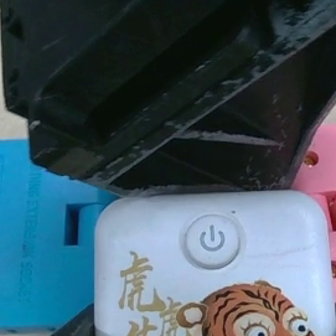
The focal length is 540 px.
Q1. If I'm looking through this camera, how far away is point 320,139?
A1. approximately 185 millimeters

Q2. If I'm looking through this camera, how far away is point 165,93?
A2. approximately 94 millimeters

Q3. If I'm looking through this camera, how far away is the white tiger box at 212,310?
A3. approximately 118 millimeters

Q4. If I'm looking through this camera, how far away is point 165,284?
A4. approximately 121 millimeters

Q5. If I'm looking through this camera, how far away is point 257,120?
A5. approximately 131 millimeters

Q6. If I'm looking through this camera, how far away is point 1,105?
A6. approximately 249 millimeters

